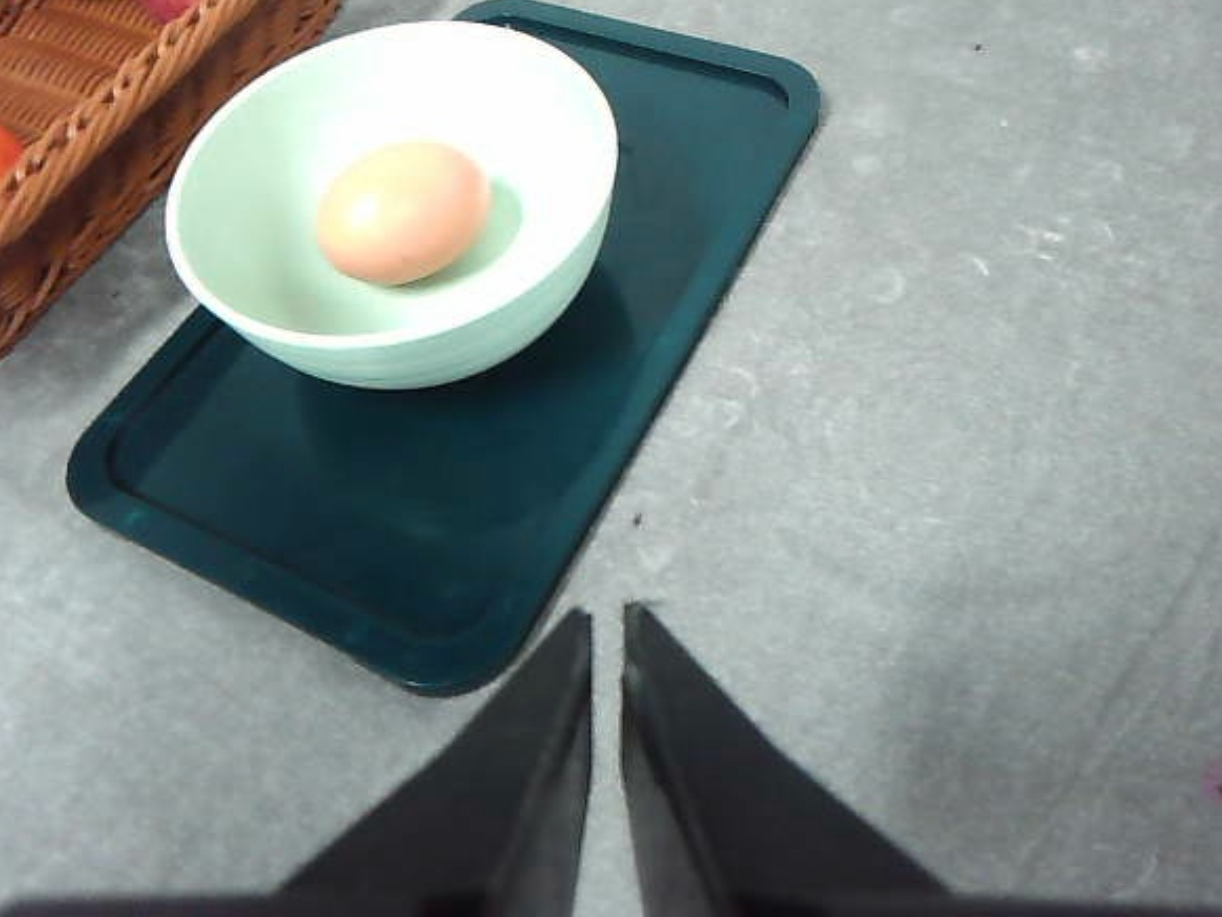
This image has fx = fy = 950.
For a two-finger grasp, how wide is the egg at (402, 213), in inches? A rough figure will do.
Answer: 2 in
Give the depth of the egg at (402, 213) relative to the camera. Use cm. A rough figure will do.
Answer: 29 cm
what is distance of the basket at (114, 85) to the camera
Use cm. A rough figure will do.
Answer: 30 cm
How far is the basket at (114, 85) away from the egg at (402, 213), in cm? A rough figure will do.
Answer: 10 cm
